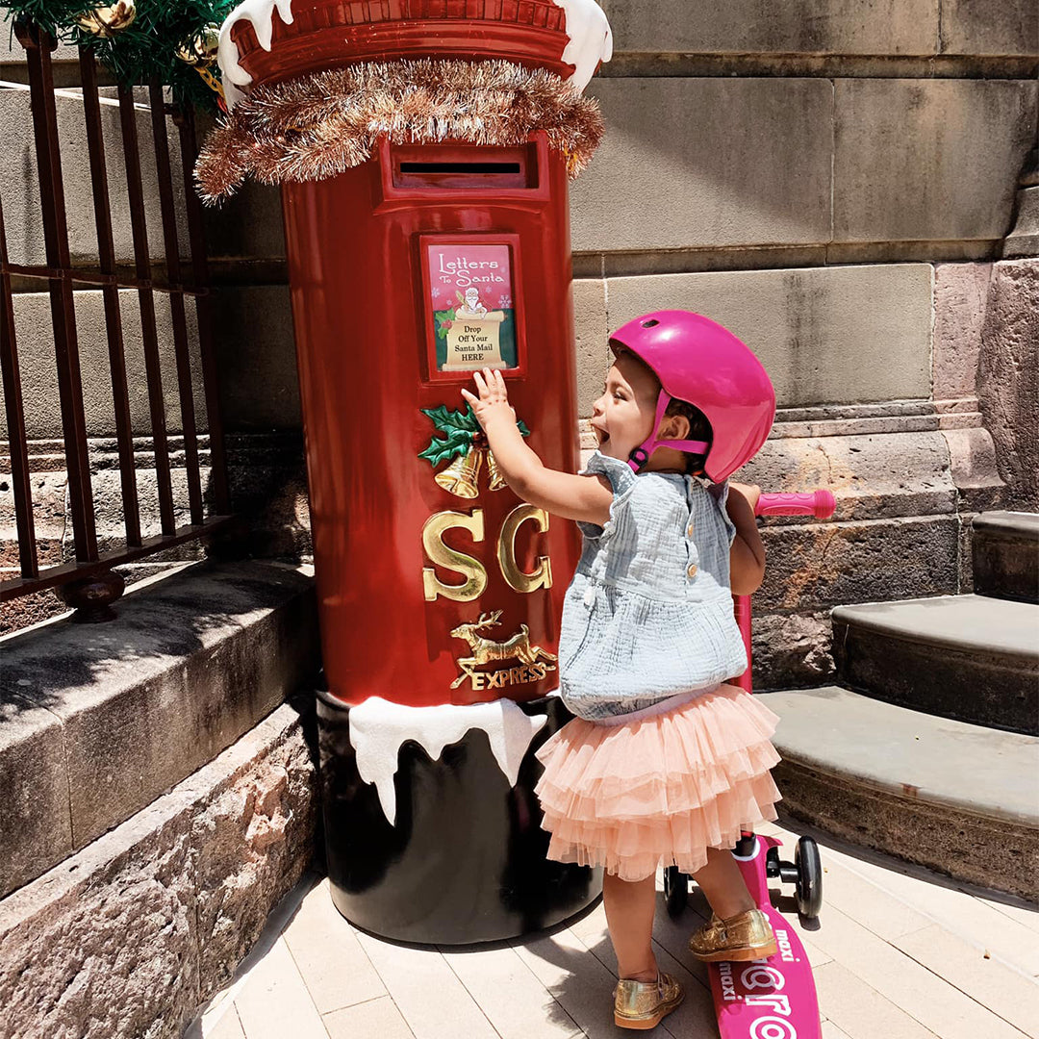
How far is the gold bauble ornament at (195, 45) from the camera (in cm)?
269.4
